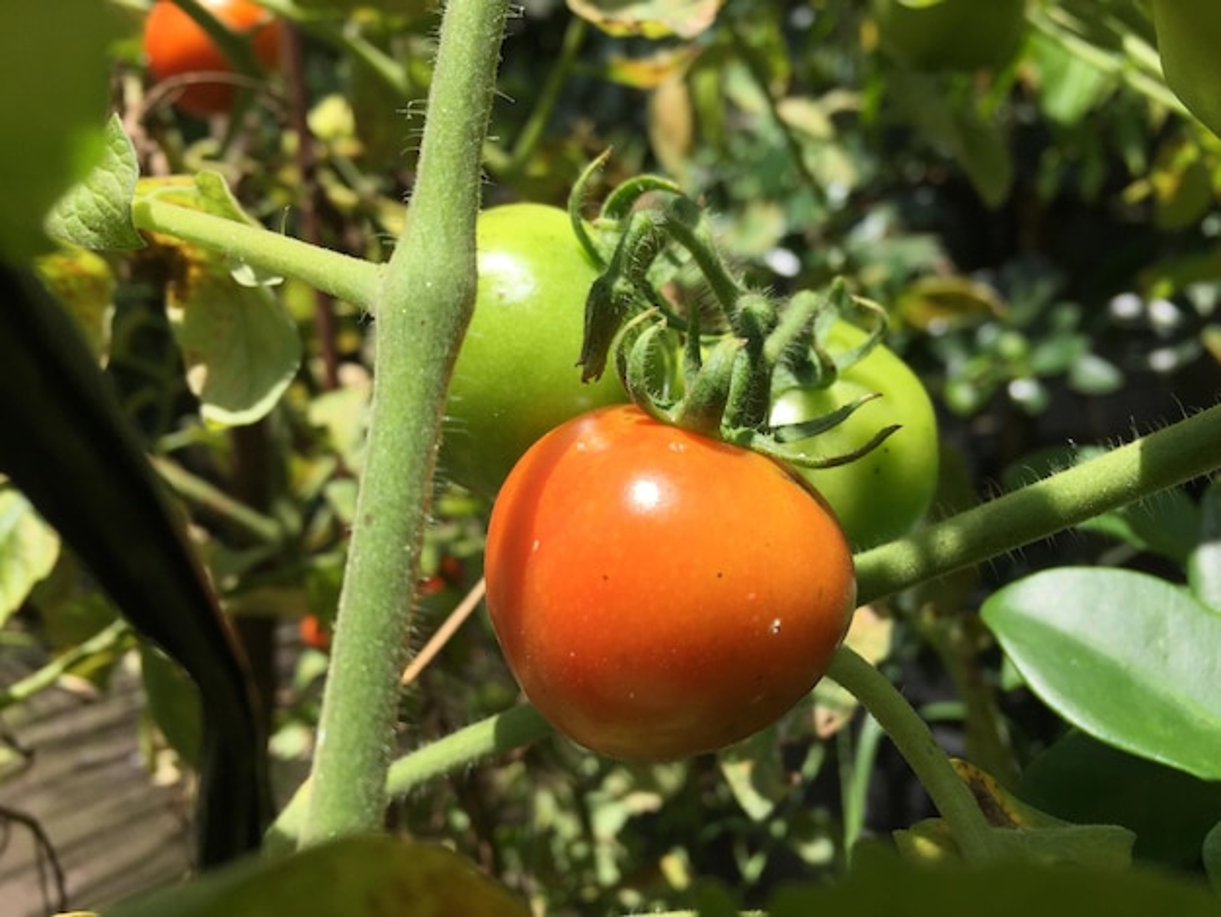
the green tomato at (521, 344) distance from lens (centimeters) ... 31.5
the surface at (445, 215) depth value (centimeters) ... 25.4
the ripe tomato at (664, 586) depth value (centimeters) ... 26.5
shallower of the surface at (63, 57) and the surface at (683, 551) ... surface at (63, 57)
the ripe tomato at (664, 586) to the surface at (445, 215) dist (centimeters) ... 5.5
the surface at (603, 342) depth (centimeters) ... 29.9
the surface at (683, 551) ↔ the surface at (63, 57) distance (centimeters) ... 11.1
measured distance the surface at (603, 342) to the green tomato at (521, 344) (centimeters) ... 2.0
